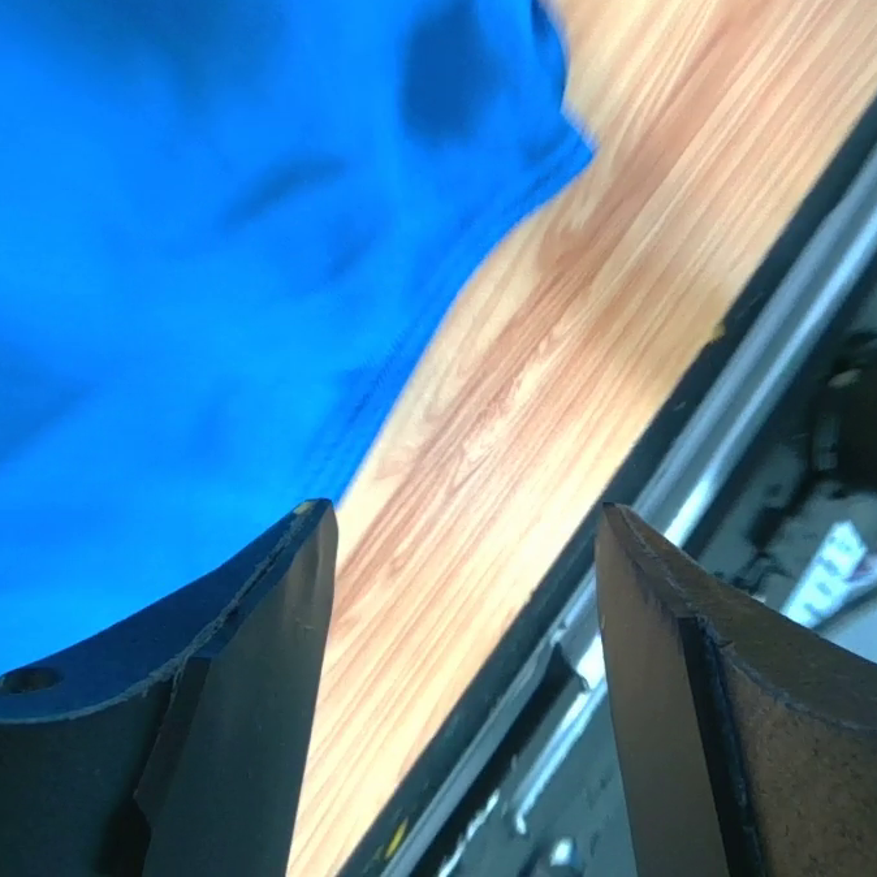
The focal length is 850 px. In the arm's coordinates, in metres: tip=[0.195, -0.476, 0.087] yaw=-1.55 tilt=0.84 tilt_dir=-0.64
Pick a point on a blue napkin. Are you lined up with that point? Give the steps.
Blue napkin: at (77, 195)
Spot straight below the gripper: (293, 428)
Gap right in the picture ≈ -0.046 m
Gap up in the picture ≈ 0.056 m
Picture right, in the arm's axes = (cos(yaw), sin(yaw)) = (cos(-1.55), sin(-1.55)) = (0.021, -1.000)
Picture up, in the arm's axes = (-sin(yaw), cos(yaw)) = (1.000, 0.021)
Move = gap right × picture right + gap up × picture up = -0.046 × (0.021, -1.000) + 0.056 × (1.000, 0.021) = (0.055, 0.047) m
Goal = tip + move = (0.195, -0.476) + (0.055, 0.047) = (0.250, -0.429) m
Distance to move = √(0.055² + 0.047²) = 0.072 m
Lined up (within 0.02 m)? 0.072 ≥ 0.02, so no
